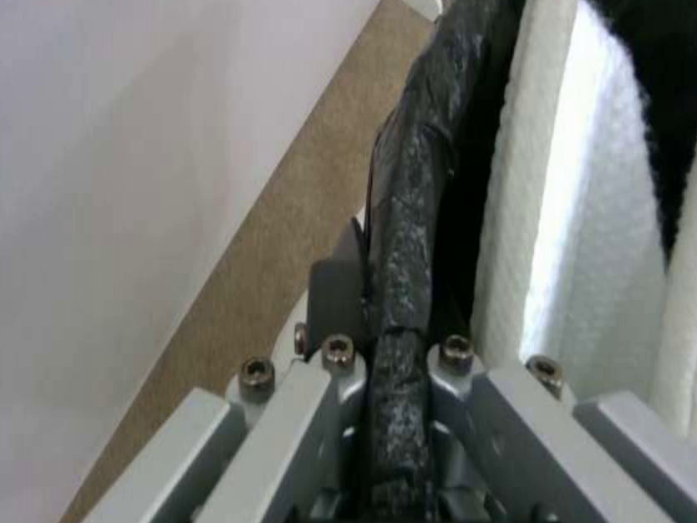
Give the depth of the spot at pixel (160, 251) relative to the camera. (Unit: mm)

It's about 395 mm away.

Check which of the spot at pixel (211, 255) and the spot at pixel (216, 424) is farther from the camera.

The spot at pixel (211, 255) is further.

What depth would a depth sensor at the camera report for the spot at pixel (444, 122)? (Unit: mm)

That's 123 mm.

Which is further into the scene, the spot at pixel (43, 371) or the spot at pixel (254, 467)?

That would be the spot at pixel (43, 371).

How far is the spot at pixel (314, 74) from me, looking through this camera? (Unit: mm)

About 621 mm from the camera.

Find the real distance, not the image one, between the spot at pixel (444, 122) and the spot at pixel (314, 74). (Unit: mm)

The distance is about 537 mm.

